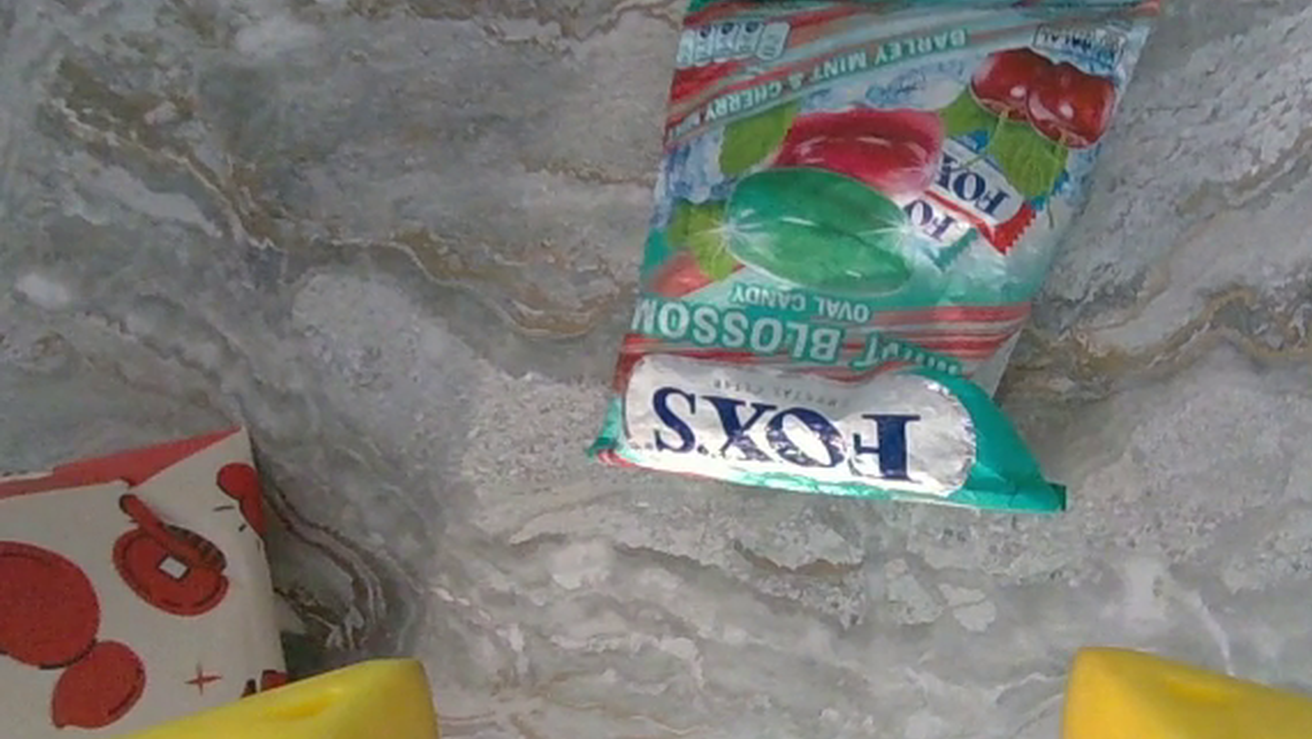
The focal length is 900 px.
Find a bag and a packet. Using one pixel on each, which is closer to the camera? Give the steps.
Bag: at (127, 576), depth ≈ 25.8 cm
Packet: at (873, 286), depth ≈ 22.8 cm
Depths: 22.8 < 25.8
Closer to the camera: packet
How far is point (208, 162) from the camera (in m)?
0.35
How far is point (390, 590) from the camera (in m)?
0.32
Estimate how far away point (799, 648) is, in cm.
27.3
